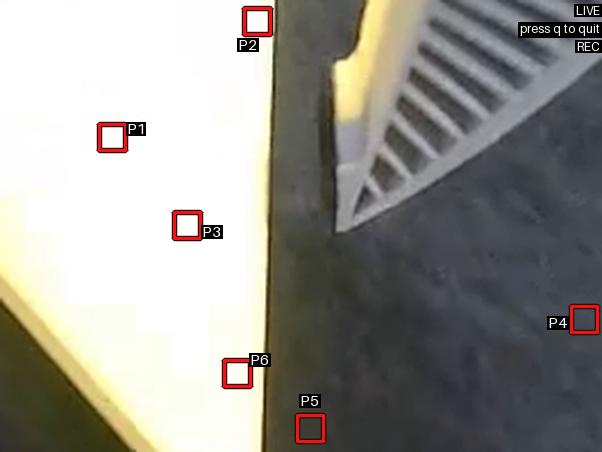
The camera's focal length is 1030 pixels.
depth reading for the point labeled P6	11 cm.
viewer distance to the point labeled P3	11 cm.
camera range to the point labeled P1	12 cm.
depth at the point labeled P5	11 cm.
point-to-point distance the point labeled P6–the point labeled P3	2 cm.
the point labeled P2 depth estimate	13 cm.
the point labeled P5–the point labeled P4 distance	4 cm.
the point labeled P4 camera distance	12 cm.
